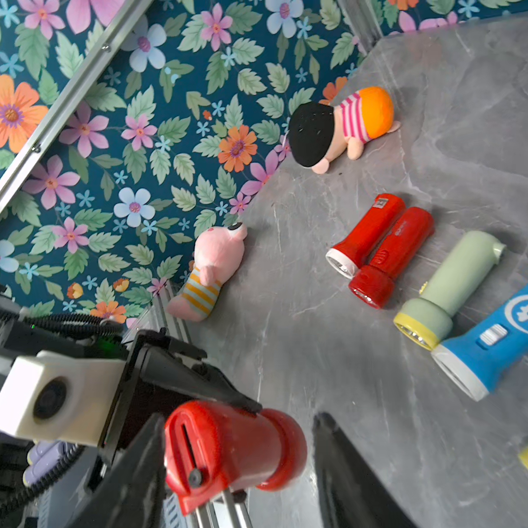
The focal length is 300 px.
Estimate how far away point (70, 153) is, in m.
0.576
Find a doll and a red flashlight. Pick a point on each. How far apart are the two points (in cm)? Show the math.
Doll: pixel (325, 130), depth ≈ 49.1 cm
Red flashlight: pixel (373, 283), depth ≈ 34.2 cm
Difference in the image plane ≈ 22.4 cm
Depth difference = 49.1 - 34.2 = 14.9 cm
Total distance = sqrt(difference in the image plane^2 + depth difference^2) = sqrt(22.4^2 + 14.9^2) = 26.9 cm
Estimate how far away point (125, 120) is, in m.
0.588
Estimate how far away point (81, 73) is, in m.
0.505
